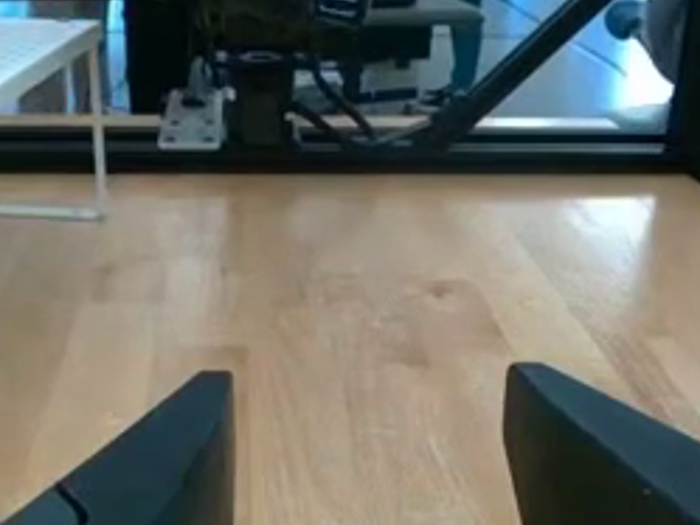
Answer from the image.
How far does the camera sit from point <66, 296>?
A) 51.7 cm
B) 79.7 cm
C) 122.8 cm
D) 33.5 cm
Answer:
A)
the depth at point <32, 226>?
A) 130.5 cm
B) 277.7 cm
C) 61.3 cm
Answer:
C)
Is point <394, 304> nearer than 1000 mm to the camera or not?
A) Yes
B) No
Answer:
A)
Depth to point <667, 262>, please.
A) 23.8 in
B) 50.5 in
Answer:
A)
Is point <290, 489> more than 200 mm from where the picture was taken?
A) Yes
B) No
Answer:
A)
